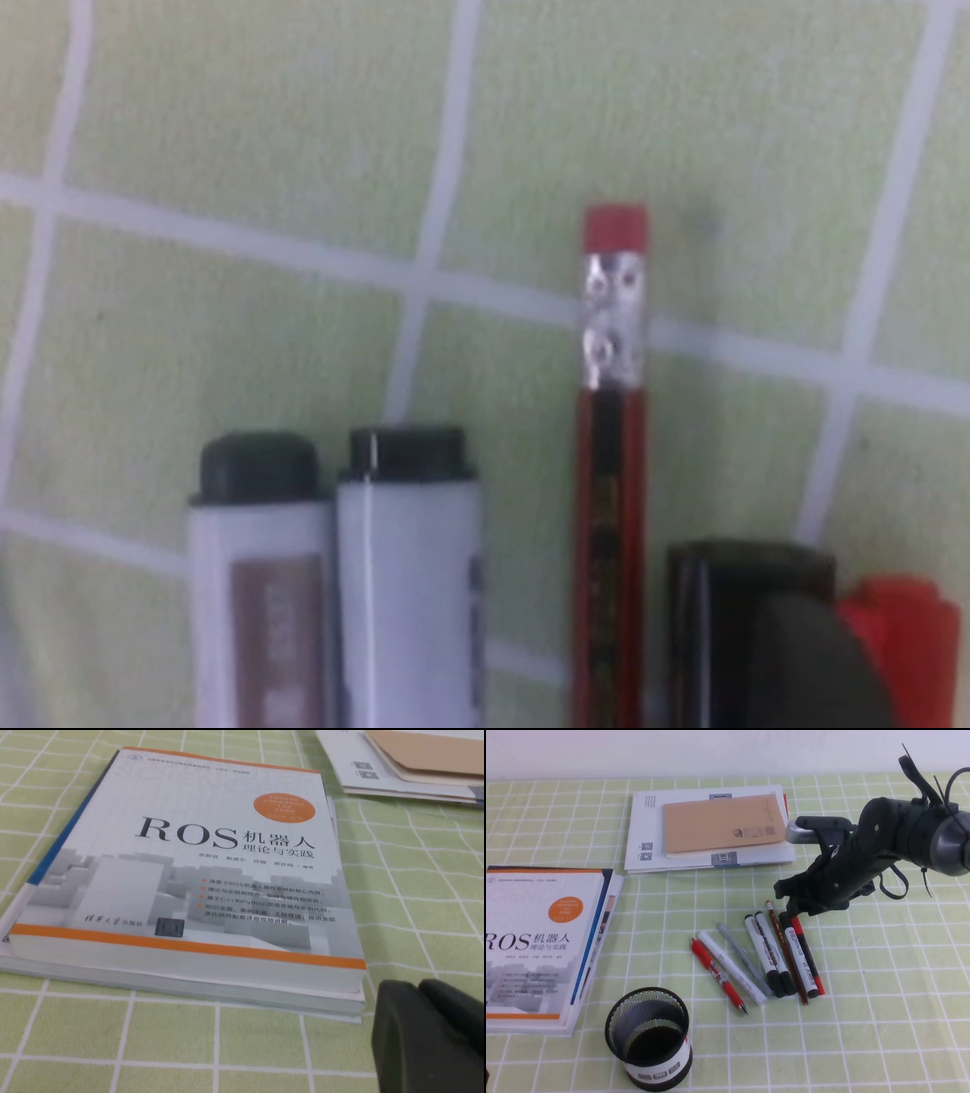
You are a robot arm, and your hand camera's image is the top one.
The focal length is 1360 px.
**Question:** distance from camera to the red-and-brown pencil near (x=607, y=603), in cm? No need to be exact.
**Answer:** 15 centimetres

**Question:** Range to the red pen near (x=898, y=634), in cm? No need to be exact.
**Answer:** 14 centimetres

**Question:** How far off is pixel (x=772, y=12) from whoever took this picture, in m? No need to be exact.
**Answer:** 0.15 metres

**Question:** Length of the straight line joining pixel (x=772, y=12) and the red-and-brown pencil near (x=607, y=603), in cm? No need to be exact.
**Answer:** 7 centimetres

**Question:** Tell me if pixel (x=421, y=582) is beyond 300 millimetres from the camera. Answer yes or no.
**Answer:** no

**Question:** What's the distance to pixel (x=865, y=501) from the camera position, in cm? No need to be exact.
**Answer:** 15 centimetres

